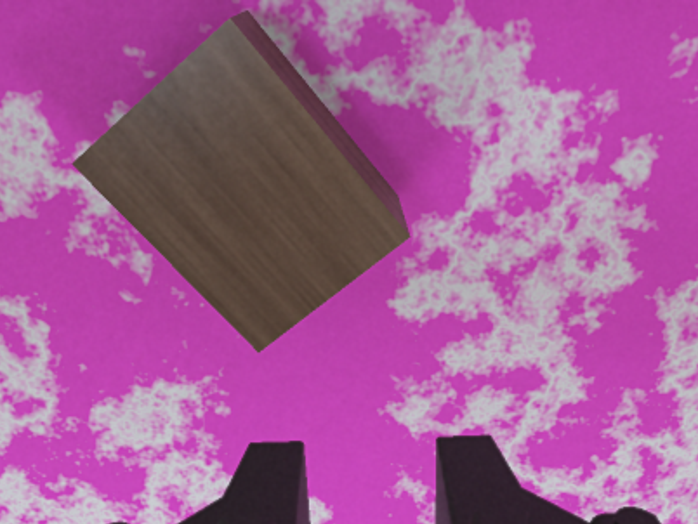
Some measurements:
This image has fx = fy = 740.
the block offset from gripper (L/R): left 0.028 metres
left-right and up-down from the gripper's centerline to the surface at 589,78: right 0.062 metres and up 0.045 metres
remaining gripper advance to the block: 0.085 metres
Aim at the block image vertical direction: up
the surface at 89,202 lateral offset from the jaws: left 0.079 metres
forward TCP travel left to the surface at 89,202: 0.121 metres
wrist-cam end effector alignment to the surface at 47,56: left 0.085 metres and up 0.051 metres
